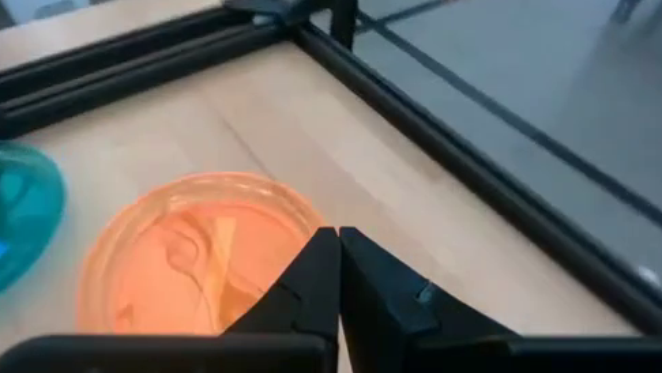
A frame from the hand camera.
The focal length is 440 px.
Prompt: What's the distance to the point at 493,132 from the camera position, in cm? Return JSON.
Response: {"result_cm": 172.9}

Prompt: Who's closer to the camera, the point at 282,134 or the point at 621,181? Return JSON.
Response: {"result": "point at 282,134"}

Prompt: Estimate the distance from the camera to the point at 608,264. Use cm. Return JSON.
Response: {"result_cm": 28.3}

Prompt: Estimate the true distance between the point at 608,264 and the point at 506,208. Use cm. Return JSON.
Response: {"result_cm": 6.5}

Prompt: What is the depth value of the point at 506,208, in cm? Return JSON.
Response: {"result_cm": 31.3}

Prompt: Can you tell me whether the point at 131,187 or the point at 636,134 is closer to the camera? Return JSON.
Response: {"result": "point at 131,187"}

